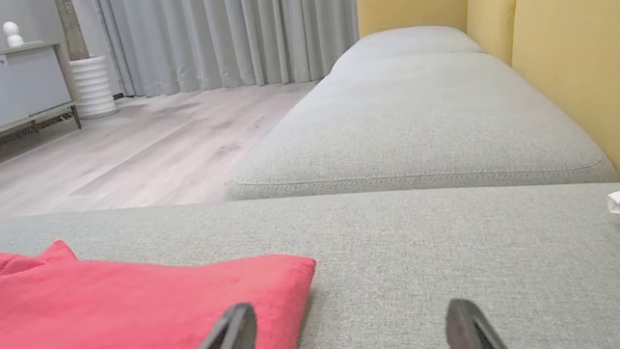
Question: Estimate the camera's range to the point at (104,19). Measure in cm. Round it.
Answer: About 402 centimeters.

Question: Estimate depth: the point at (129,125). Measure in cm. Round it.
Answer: About 304 centimeters.

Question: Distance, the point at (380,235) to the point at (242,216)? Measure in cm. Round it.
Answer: About 14 centimeters.

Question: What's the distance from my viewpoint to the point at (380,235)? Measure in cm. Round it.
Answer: About 36 centimeters.

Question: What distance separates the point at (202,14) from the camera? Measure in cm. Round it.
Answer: About 388 centimeters.

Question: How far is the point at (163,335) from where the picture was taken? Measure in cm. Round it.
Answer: About 22 centimeters.

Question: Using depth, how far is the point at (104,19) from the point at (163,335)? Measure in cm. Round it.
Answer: About 426 centimeters.

